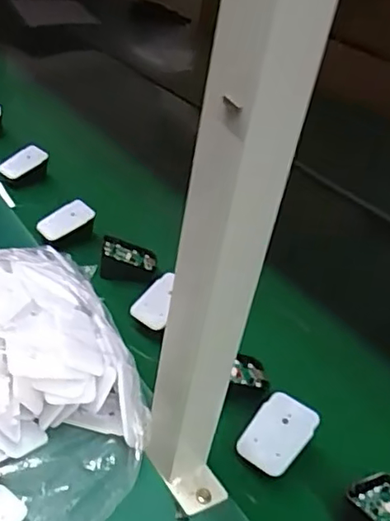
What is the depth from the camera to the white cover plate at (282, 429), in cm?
47.6
